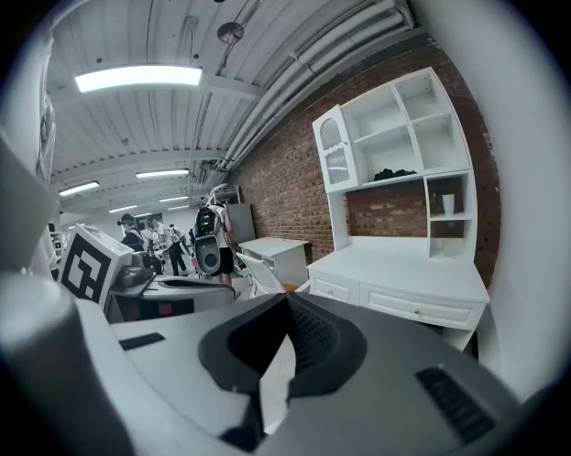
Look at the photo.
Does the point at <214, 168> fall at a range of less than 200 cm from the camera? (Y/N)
N.
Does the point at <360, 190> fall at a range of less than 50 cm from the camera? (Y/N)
N.
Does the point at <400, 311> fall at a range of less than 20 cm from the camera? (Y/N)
N.
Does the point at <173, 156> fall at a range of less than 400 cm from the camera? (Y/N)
Y.
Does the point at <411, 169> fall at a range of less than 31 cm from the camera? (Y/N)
N.
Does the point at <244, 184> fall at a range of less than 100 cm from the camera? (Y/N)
N.
